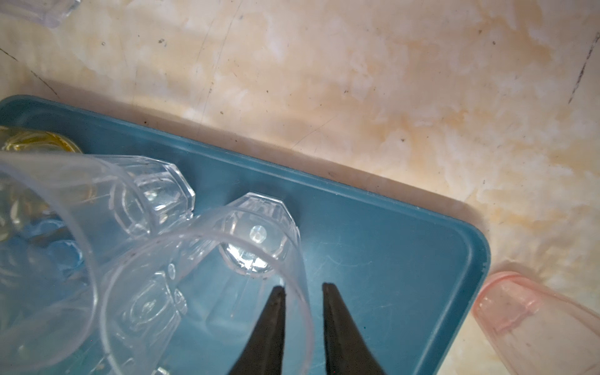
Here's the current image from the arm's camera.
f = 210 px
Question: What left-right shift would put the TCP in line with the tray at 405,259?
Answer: right: 3.3 in

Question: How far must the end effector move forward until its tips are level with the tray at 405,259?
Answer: 2.7 in

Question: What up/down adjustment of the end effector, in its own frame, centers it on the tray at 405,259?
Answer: down: 1.6 in

